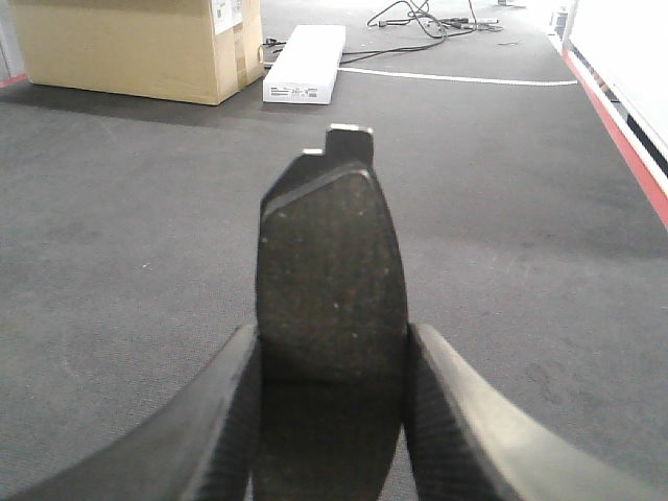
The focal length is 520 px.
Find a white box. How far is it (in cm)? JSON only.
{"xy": [303, 75], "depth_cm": 108.9}
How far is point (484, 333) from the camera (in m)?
0.499
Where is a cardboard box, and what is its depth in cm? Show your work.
Position in the image: (191, 51)
Edge pixels: (22, 52), (259, 52)
Apparent span = 259 - 22 = 237 px
Real span ≈ 49.9 cm
Distance = focal length · real span / apparent span = 520 · 49.9 / 237 = 109.5 cm
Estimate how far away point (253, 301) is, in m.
0.535
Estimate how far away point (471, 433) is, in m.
0.077
